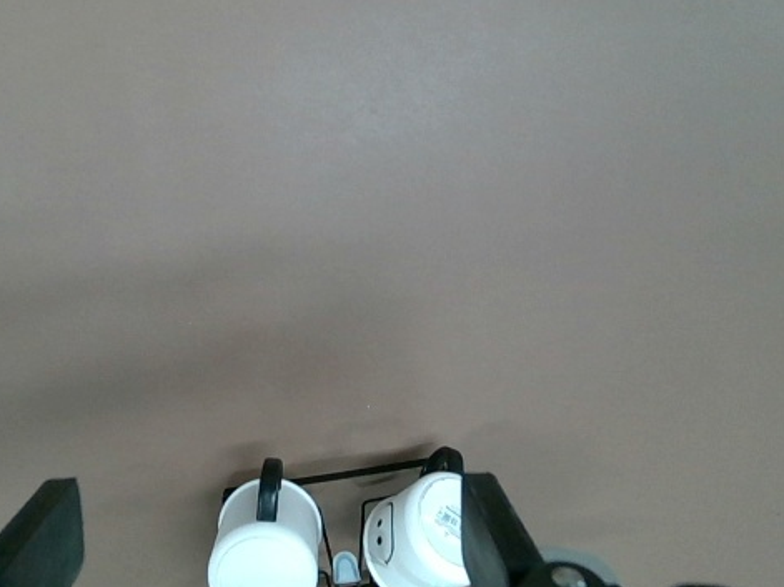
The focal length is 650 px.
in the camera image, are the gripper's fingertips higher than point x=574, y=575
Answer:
Yes.
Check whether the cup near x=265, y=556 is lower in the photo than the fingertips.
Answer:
Yes.
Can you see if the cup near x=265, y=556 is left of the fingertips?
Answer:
yes
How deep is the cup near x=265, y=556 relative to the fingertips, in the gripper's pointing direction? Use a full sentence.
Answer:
The forward offset of the cup near x=265, y=556 from the gripper's fingertips along the gripper's pointing direction is 31.2 cm.
